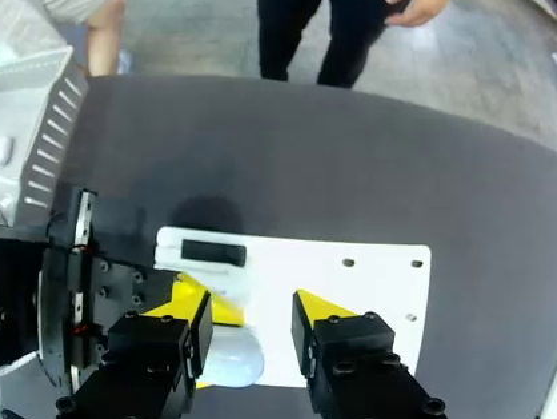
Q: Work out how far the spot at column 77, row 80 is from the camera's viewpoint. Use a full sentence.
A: The spot at column 77, row 80 sits 27.7 cm from the camera.
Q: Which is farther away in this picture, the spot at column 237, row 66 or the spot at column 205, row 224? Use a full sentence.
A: Measured from the camera, the farther of the spot at column 237, row 66 and the spot at column 205, row 224 is the spot at column 237, row 66.
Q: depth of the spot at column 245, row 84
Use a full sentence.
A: The distance from the camera to the spot at column 245, row 84 is 31.3 cm.
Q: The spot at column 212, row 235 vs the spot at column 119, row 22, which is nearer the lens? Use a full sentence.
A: Of the two, the spot at column 212, row 235 and the spot at column 119, row 22, the one nearest the camera is the spot at column 212, row 235.
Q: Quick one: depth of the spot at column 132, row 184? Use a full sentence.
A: The distance from the camera to the spot at column 132, row 184 is 28.8 cm.
